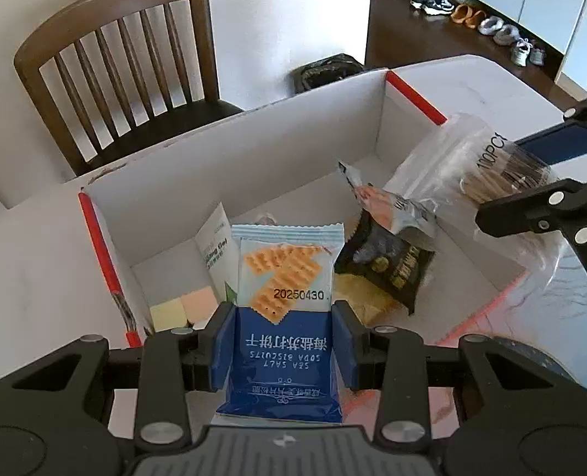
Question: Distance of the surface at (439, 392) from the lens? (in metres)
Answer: 0.283

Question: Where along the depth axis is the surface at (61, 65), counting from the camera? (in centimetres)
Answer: 68.0

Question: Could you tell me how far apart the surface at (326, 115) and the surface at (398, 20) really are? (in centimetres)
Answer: 215.6

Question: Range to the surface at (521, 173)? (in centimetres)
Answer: 16.6

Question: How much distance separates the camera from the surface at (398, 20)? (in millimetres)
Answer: 2071

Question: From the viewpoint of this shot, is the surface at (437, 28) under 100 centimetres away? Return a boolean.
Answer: False

